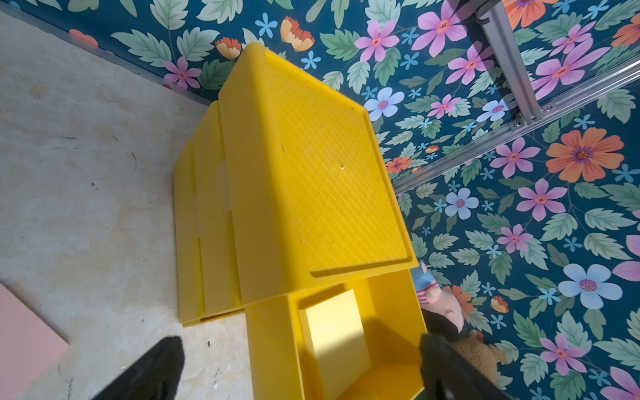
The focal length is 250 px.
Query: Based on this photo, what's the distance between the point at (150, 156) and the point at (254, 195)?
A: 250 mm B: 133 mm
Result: A
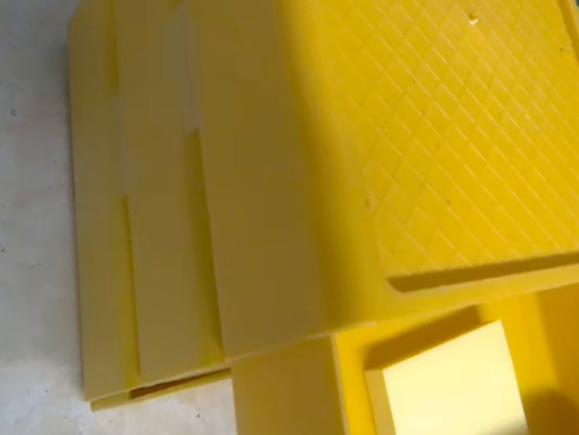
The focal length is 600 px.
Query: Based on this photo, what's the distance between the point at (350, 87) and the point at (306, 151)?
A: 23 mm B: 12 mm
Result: A
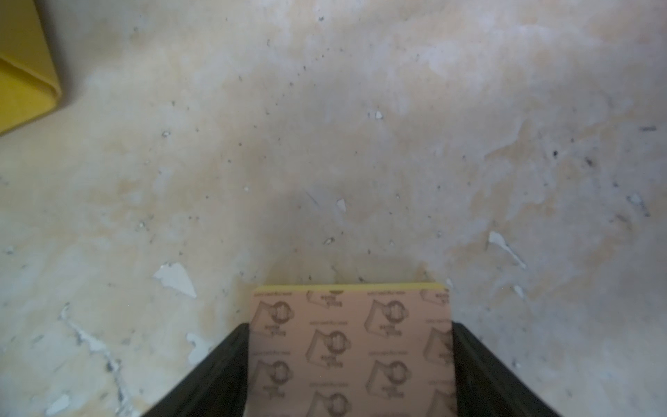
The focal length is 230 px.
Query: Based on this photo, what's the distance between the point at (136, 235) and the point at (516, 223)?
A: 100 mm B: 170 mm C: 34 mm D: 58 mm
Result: B
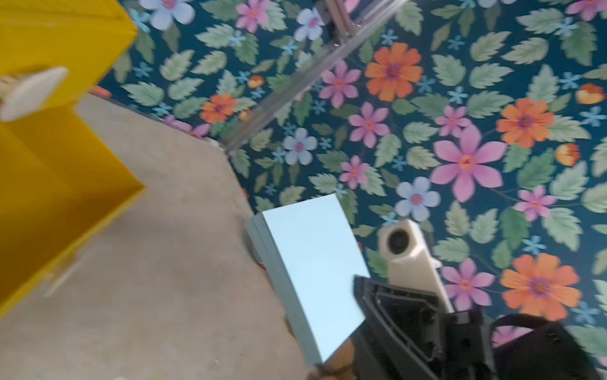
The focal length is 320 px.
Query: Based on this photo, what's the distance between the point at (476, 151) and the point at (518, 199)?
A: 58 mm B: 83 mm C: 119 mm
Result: C
